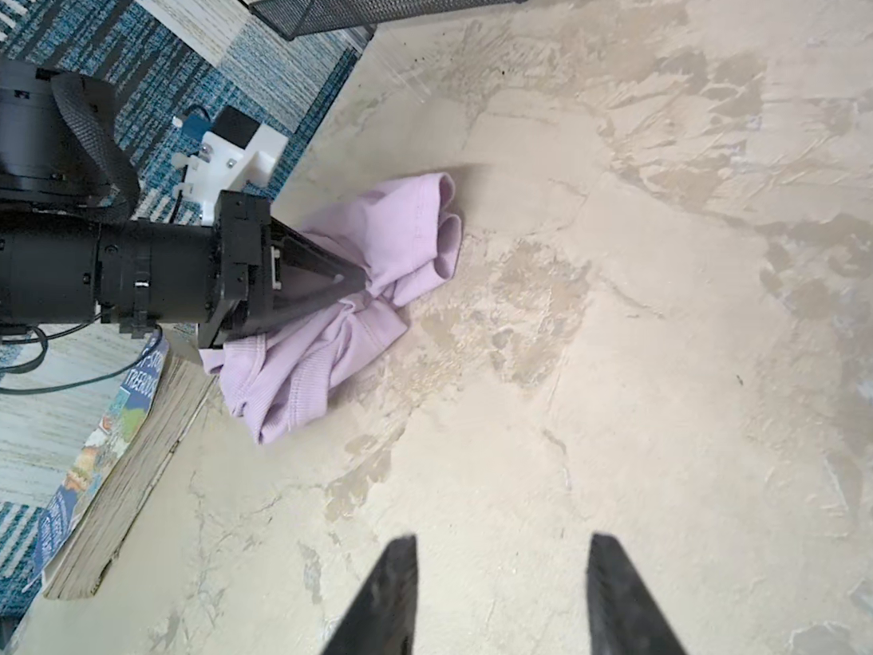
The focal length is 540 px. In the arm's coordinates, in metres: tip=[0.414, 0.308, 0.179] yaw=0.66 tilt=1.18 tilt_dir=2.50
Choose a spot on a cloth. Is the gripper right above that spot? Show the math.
Cloth: at (395, 230)
Spot straight below the gripper: (727, 633)
Gap right in the image ≈ -0.169 m
Gap up in the image ≈ 0.239 m
Image right, in the arm's axes = (cos(yaw), sin(yaw)) = (cos(0.66), sin(0.66)) = (0.790, 0.613)
Image up, in the arm's axes = (-sin(yaw), cos(yaw)) = (-0.613, 0.790)
Move = gap right × image right + gap up × image up = -0.169 × (0.790, 0.613) + 0.239 × (-0.613, 0.790) = (-0.280, 0.085) m
Target = tip + move = (0.414, 0.308) + (-0.280, 0.085) = (0.134, 0.393) m
Distance to move = √((-0.280)² + 0.085²) = 0.293 m
Lined up (within 0.02 m)? 0.293 ≥ 0.02, so no
